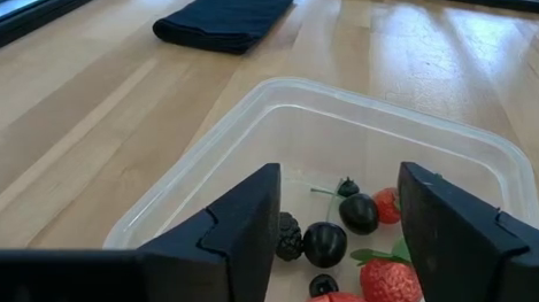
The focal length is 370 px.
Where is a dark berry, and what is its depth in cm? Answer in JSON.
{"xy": [290, 233], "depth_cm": 22.6}
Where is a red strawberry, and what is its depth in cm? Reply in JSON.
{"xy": [387, 195], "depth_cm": 25.5}
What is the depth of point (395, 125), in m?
0.247
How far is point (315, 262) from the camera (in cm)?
21.6
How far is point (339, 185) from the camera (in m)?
0.273
